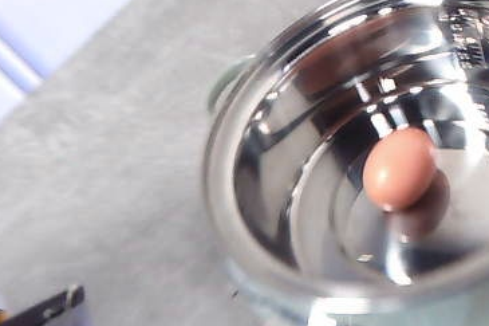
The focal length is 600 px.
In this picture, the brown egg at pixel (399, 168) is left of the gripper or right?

Right

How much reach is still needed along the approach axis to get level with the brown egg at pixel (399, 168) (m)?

Roughly 0.241 metres

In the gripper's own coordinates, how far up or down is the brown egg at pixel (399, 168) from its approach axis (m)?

Down 0.054 metres

